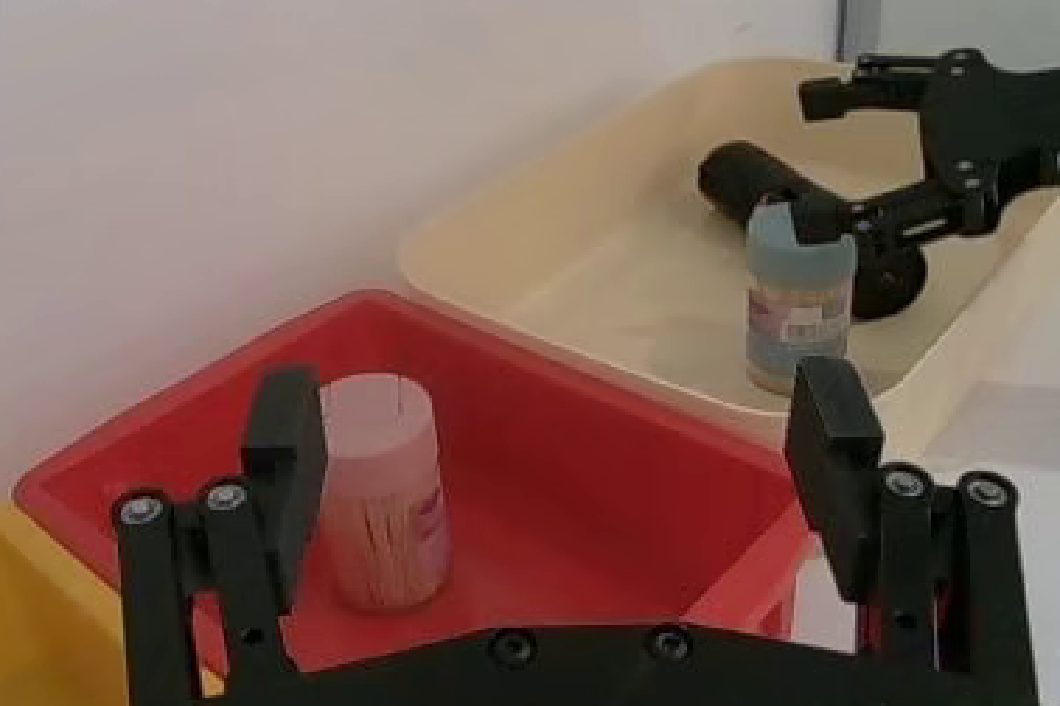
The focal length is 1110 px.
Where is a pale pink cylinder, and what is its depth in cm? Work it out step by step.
Location: (385, 528)
Edge pixels: (385, 374), (385, 609)
Size in the image = 609 - 374 = 235 px
Real size ≈ 9.1 cm
Depth = focal length × real size / size in the image = 1110 × 9.1 / 235 = 43.0 cm
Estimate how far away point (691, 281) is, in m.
0.685
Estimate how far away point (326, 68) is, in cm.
52.1
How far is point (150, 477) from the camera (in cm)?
44.3
